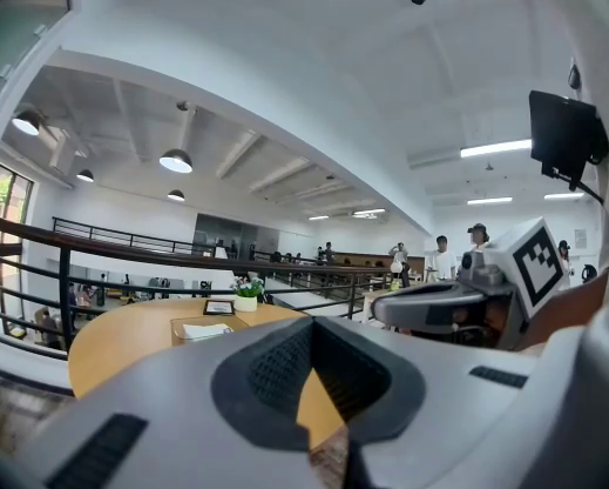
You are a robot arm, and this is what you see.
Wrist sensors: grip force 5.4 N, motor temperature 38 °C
Question: Can you tell me whether the spot at pixel [385, 185] or the container near [177, 332] is closer to the camera?
Answer: container near [177, 332]

Question: Looking at this photo, would you say the spot at pixel [397, 115] is nearer to the camera than the spot near [205, 332]? Answer yes or no.
Answer: no

Question: From this vantage point, how far off is the spot near [245, 289], in centimetres?
Answer: 88

Question: Please tell me the depth of the spot at pixel [313, 168] as seen from the camera. Report lengths in centimetres.
Answer: 444

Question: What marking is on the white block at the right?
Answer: It has a black and white square marker pattern, like a fiducial tag.

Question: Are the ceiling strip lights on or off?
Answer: Switched on

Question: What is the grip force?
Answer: The grip force is 5.4 N.

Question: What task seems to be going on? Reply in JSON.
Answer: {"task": "using a gripper at a round table with items on it"}

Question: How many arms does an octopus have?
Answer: An octopus has eight arms.

